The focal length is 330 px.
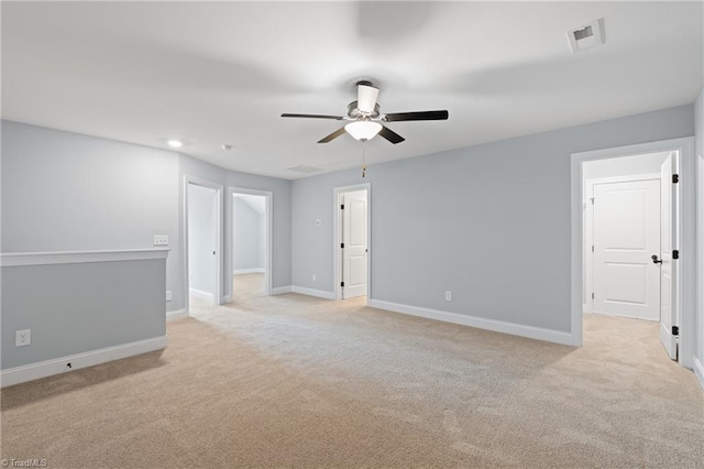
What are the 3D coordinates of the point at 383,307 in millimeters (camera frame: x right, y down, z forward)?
(518, 1209, 5422)

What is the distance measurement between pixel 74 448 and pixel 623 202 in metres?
6.76

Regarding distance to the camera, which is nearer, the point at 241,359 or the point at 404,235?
the point at 241,359

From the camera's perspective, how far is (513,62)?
229 cm

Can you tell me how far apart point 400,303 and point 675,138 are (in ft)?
12.2

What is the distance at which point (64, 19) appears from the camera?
5.99ft

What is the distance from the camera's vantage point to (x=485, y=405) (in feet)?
7.82

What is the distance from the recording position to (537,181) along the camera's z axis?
393 cm

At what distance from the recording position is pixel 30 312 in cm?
277

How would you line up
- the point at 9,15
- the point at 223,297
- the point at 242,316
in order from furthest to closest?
the point at 223,297 → the point at 242,316 → the point at 9,15

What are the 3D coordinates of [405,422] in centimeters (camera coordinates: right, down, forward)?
(35, 124, 217)

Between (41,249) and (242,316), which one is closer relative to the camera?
(41,249)

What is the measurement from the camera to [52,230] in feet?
12.3

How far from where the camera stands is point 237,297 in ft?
20.9

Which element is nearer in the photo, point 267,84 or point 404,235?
point 267,84

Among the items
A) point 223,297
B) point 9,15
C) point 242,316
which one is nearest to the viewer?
point 9,15

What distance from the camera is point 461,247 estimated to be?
15.0 ft

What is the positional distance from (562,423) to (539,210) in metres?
2.46

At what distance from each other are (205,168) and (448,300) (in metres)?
4.34

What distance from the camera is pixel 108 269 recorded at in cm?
320

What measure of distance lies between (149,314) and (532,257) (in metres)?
4.39

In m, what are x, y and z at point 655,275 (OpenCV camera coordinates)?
(4.36, 0.59, 4.72)

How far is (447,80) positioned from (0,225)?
464cm
